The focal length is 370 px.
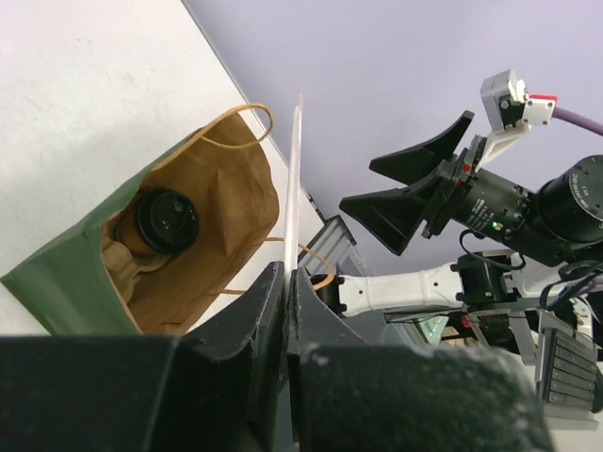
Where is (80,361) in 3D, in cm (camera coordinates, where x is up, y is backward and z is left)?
(-1.1, -3.2, 1.9)

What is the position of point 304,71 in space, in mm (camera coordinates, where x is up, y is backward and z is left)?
(341, -792, -11)

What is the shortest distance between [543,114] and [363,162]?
570 millimetres

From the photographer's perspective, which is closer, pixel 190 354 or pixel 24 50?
pixel 190 354

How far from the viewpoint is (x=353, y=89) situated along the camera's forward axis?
0.77 metres

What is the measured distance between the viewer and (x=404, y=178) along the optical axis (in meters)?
0.43

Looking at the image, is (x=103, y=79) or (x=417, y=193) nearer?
(x=417, y=193)

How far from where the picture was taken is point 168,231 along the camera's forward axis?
468mm

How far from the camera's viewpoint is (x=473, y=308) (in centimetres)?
56.2

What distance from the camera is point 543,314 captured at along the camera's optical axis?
630 mm

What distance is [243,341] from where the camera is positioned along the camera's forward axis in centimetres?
7.4

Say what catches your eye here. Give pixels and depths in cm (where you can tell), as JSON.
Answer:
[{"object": "coffee", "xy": [167, 219], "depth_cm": 47.0}, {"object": "bag", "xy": [66, 273], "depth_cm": 31.9}, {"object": "straw", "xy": [295, 179]}]

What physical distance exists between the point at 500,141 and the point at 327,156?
58.5 centimetres

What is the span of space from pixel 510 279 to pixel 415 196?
0.31m

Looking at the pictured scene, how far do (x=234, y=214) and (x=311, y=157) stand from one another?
475 millimetres

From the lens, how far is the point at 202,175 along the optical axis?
492 mm

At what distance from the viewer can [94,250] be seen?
0.27 metres
